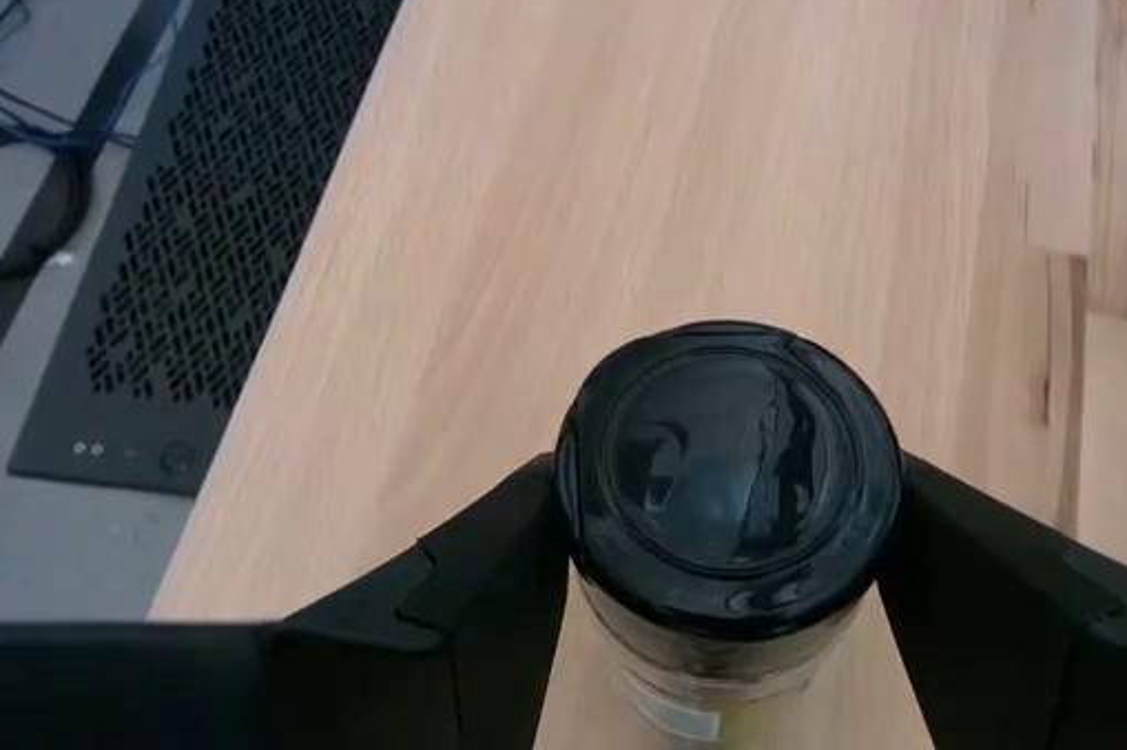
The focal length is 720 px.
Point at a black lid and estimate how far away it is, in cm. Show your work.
Pixel: (731, 454)
Endpoints: (556, 481), (900, 481)
Apparent size = 900 - 556 = 344 px
True size ~ 4.3 cm
Depth = focal length * true size / apparent size = 720 * 4.3 / 344 = 9.0 cm
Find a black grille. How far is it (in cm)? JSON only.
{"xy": [284, 38], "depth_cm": 63.6}
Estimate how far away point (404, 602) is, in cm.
6.1
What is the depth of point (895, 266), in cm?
21.2
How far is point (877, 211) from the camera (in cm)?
21.7
